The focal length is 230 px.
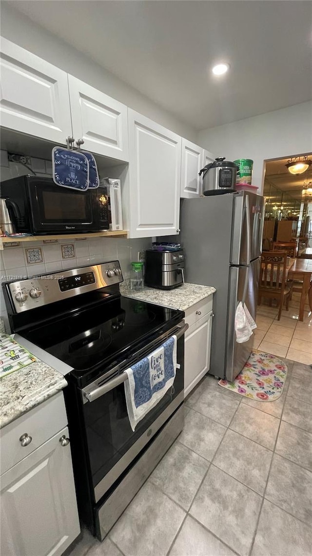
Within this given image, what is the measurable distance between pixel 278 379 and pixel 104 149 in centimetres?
231

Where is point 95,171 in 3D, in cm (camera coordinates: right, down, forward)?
(-32, -56, 121)

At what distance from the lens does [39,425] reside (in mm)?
774

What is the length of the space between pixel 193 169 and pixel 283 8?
39.1 inches

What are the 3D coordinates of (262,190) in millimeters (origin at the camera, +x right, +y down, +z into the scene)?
(1102, -904, 2389)

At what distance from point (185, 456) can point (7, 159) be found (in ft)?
6.47

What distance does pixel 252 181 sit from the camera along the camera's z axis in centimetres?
241

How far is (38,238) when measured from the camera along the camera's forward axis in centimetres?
102

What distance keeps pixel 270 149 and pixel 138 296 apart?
1953mm

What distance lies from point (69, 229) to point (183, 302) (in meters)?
0.86

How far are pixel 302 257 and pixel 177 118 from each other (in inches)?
164

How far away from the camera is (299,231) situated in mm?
5449

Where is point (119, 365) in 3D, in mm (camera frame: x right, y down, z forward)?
(-155, 369, 969)

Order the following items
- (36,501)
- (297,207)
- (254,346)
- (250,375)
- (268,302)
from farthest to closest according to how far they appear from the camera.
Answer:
(297,207) → (268,302) → (254,346) → (250,375) → (36,501)

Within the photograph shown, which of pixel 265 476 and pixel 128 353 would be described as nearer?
pixel 128 353

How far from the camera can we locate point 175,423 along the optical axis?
1488 mm

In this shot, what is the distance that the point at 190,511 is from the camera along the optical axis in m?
1.16

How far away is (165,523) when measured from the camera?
1117mm

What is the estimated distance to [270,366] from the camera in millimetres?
2309

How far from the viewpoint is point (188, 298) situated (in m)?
1.67

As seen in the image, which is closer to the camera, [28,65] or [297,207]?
[28,65]

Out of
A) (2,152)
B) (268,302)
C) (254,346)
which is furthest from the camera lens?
(268,302)

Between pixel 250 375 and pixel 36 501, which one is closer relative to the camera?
pixel 36 501
